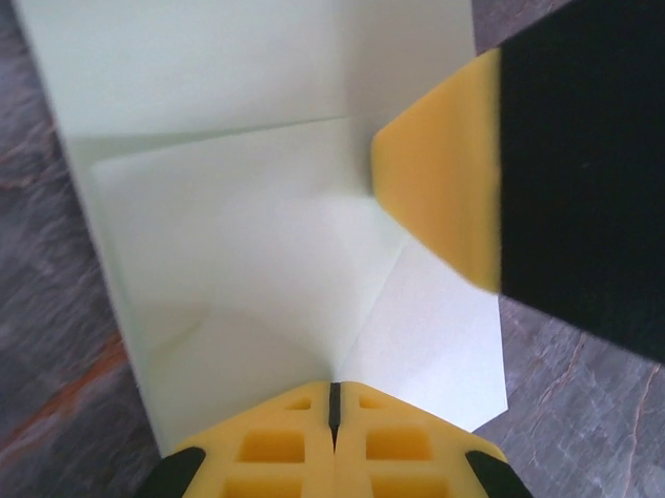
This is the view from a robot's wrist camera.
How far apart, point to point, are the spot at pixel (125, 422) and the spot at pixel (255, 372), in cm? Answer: Approx. 2.5cm
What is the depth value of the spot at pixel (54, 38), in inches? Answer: Approx. 2.5in
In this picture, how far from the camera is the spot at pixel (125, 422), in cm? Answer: Approx. 7.4cm
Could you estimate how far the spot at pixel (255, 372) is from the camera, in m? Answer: Approx. 0.085m
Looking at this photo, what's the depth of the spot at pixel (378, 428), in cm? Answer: Approx. 7.1cm
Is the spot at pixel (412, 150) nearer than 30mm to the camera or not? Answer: No
